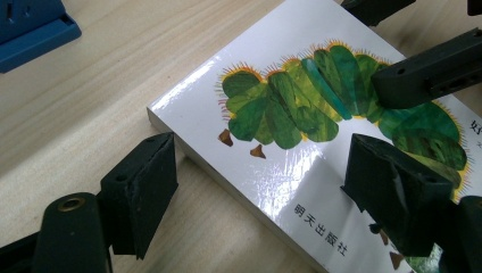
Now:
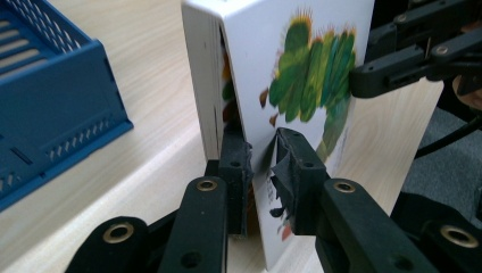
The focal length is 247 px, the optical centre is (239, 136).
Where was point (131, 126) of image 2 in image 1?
[76, 32]
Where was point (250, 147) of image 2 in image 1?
moved
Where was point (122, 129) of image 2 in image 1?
[52, 33]
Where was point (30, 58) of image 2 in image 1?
out of view
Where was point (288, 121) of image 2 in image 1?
moved
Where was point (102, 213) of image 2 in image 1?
out of view
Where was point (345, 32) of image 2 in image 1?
moved
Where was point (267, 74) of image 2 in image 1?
moved
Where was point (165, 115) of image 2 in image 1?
[146, 17]
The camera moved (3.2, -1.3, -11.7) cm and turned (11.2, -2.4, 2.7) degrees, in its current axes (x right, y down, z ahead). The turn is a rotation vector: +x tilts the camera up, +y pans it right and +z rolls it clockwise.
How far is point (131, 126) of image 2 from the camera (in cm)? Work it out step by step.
Match in image 1: (76, 32)
Lens distortion: small
With the camera's turn undone = (76, 32) rotated by (-11.2, 2.4, -2.7) degrees = (96, 94)
Parallax in x = 96 - 131 = -35 px
Pixels from centre = 96 - 239 = -143 px
Depth = (focal length * move right - pixels from centre * move ahead) / parallax = (247 * 3.2 - (-143) * (-11.7)) / (-35) = (790.4 - 1673.1) / (-35) = -882.7 / (-35) = 25.2 cm
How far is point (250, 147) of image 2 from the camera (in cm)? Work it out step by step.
Match in image 1: it moved, so can't triangulate
Estimated depth ≈ 9.6 cm
